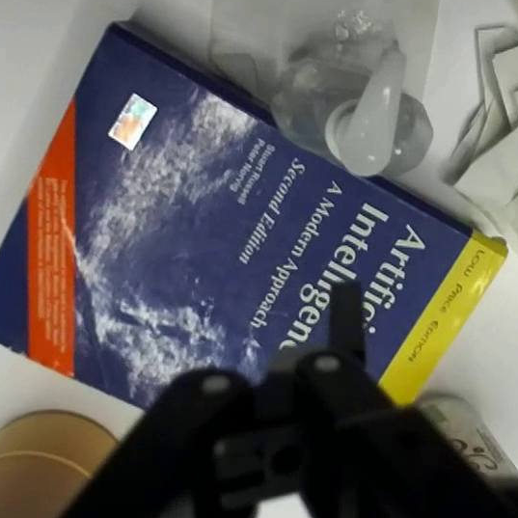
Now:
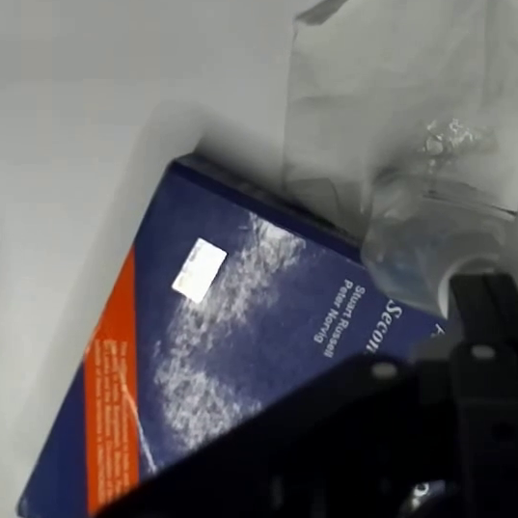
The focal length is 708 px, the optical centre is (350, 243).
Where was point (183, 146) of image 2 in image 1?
[121, 12]
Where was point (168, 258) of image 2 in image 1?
[105, 109]
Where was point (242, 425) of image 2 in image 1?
on the gripper
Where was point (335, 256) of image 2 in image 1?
[250, 118]
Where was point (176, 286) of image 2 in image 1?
[111, 134]
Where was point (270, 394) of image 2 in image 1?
[190, 235]
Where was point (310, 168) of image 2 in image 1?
[233, 43]
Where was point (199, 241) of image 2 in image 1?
[133, 96]
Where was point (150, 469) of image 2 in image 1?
[86, 291]
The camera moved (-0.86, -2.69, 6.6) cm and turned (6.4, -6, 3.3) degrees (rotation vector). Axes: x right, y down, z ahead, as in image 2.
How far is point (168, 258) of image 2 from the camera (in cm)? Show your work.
In image 1: (105, 109)
Lens distortion: small
With the camera's turn undone = (105, 109) rotated by (-6.4, 6, -3.3) degrees = (183, 204)
Disparity in y = 204 - 258 = -54 px
Pixels from centre = 204 - 243 = -39 px
Depth = (focal length * move down - pixels from centre * move ahead) / disparity = (708 * (-2.69) - (-39) * 6.6) / (-54) = (-1904.52 - (-257.4)) / (-54) = -1647.12 / (-54) = 30.5 cm
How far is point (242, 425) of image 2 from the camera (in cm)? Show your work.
In image 1: it moves with the camera, so can't triangulate
Estimated depth ~ 10.6 cm
